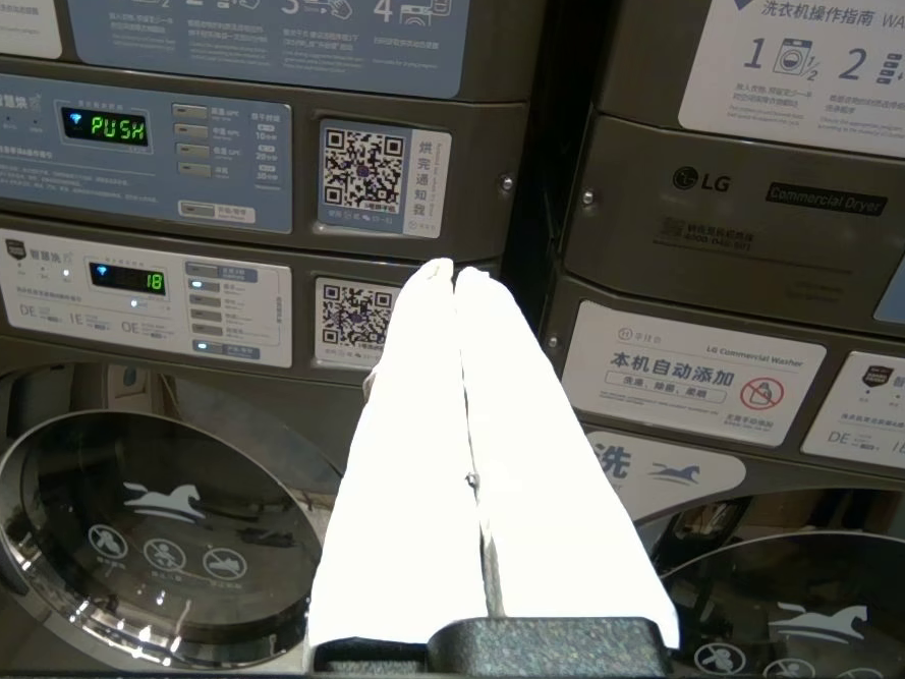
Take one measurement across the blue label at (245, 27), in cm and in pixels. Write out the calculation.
Physical size: about 28.1 cm
Endpoints: (72, 27), (466, 27)
Size in pixels = 466 - 72 = 394 px
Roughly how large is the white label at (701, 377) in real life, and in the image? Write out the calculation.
Physical size: about 19.2 cm
Endpoints: (568, 353), (803, 397)
Size in pixels = sqrt((803 - 568)^2 + (397 - 353)^2) = 239 px
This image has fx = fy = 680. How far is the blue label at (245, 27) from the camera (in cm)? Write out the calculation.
Depth = focal length * physical size / size in pixels = 680 * 28.1 / 394 = 48.5 cm
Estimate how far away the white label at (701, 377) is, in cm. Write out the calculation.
Depth = focal length * physical size / size in pixels = 680 * 19.2 / 239 = 54.6 cm
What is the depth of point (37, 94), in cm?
51.3
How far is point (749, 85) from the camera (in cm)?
43.8
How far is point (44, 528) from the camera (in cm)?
83.7
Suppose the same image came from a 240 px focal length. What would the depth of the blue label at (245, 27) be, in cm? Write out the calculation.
Depth = focal length * physical size / size in pixels = 240 * 28.1 / 394 = 17.1 cm
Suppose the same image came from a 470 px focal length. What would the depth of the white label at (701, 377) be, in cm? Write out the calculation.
Depth = focal length * physical size / size in pixels = 470 * 19.2 / 239 = 37.8 cm
